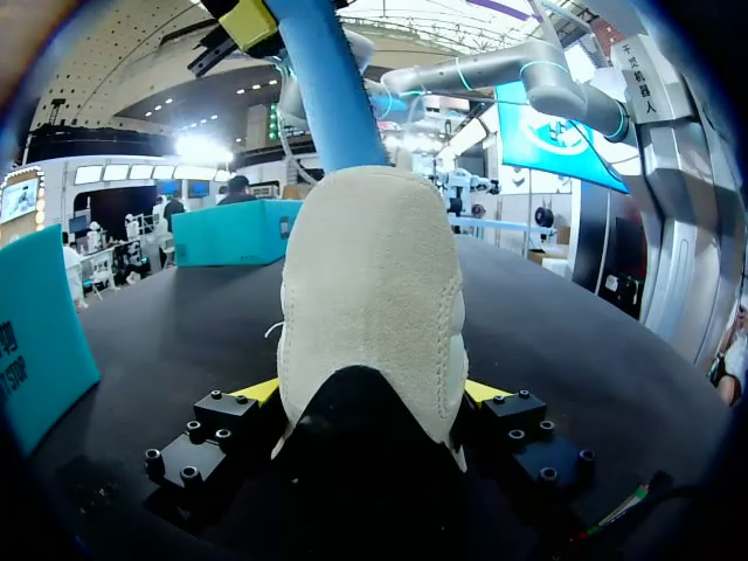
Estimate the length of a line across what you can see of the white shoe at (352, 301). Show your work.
Real span: about 6.0 cm
Opposite edges: (282, 297), (462, 308)
Span in pixels = sqrt((462 - 282)^2 + (308 - 297)^2) = 180 px
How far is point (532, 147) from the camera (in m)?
1.079
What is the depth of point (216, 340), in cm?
20.4
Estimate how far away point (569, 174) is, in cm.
103.3
